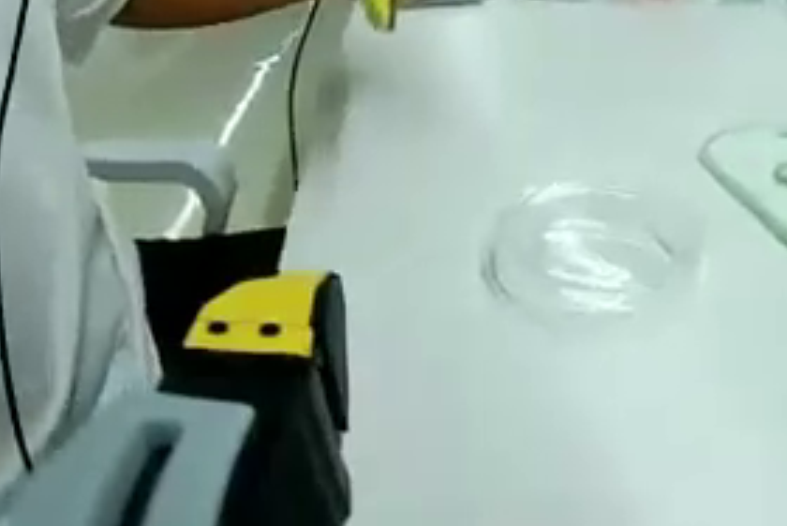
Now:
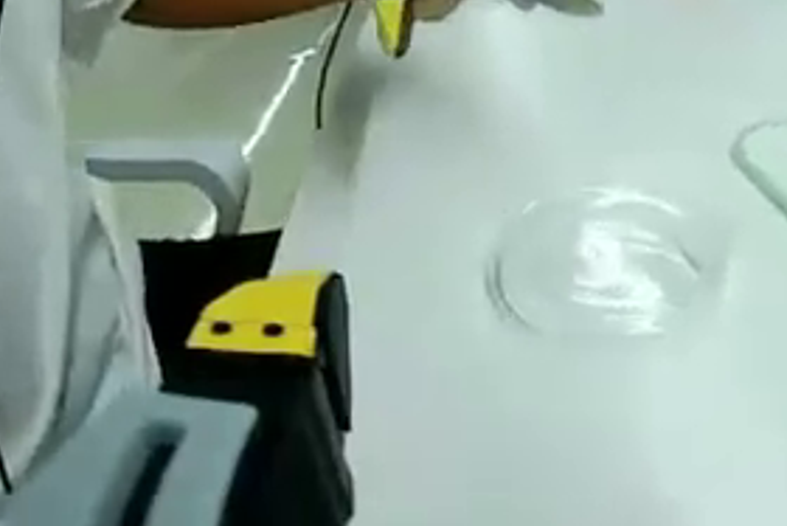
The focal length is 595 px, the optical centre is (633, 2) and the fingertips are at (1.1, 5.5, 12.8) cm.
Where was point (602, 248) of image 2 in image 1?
[586, 240]
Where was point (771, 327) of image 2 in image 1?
[740, 309]
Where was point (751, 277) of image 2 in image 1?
[721, 269]
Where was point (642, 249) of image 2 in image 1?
[623, 241]
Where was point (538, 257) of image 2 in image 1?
[528, 247]
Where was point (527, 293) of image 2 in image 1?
[519, 280]
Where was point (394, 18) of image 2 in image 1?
[384, 0]
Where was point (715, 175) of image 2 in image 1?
[686, 176]
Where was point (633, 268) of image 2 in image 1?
[615, 258]
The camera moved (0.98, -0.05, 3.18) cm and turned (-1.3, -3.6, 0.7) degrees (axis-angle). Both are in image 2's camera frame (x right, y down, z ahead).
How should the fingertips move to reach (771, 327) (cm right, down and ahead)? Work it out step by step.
In image 1: (740, 309)
Lens distortion: too large to triangulate
Depth ≈ 22.4 cm
Right of the camera ≈ 6.0 cm
Down from the camera ≈ 14.1 cm
Offset = (right, down, depth) − fingertips = (6.0, 14.1, 22.4) − (1.1, 5.5, 12.8) = (4.9, 8.6, 9.6) cm
Is that point where the fingertips would close? no
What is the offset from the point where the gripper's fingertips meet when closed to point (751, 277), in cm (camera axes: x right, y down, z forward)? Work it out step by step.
In image 1: (721, 269)
Lens distortion: too large to triangulate
Depth ≈ 26.1 cm
Right of the camera ≈ 5.7 cm
Down from the camera ≈ 13.3 cm
Offset = (right, down, depth) − fingertips = (5.7, 13.3, 26.1) − (1.1, 5.5, 12.8) = (4.6, 7.8, 13.3) cm
Is that point where the fingertips would close? no
